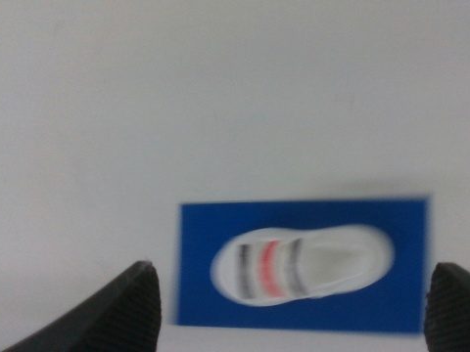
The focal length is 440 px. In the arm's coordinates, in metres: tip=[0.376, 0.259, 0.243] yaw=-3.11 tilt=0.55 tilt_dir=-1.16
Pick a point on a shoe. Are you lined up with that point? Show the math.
Shoe: pixel (278, 265)
Where the gripper would land: (341, 268)
Error right in the picture: about -0.045 m
Error up in the picture: about 0.001 m
Picture right, in the arm's axes = (cos(yaw), sin(yaw)) = (cos(-3.11), sin(-3.11)) = (-1.000, -0.032)
Picture up, in the arm's axes = (-sin(yaw), cos(yaw)) = (0.032, -1.000)
Move = error right * picture right + error up * picture up = -0.045 * (-1.000, -0.032) + 0.001 * (0.032, -1.000) = (0.045, 0.000) m
New position = tip + move = (0.376, 0.259) + (0.045, 0.000) = (0.421, 0.259) m
Length of the move = sqrt(0.045^2 + 0.000^2) = 0.045 m
Lined up (within 0.02 m)? 0.045 >= 0.02, so no
